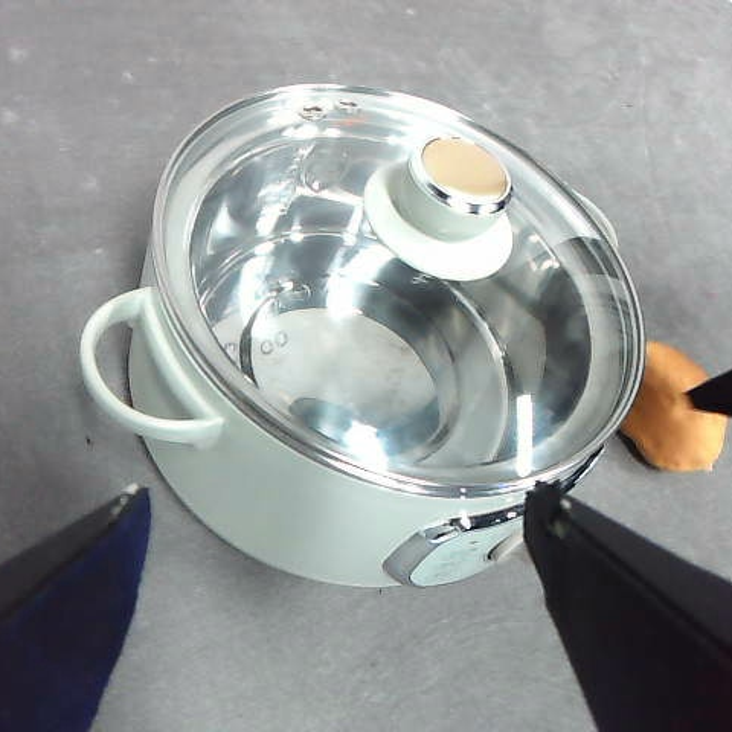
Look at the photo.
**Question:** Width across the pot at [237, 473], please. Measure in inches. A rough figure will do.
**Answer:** 9 inches

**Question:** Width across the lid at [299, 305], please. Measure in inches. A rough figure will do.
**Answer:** 9 inches

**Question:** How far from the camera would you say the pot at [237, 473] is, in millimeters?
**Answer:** 293 millimeters

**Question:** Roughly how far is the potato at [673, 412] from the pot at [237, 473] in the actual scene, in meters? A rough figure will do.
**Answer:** 0.30 meters

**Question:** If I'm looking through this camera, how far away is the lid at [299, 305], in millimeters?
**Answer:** 438 millimeters

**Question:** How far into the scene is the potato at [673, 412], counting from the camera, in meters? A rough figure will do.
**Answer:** 0.45 meters

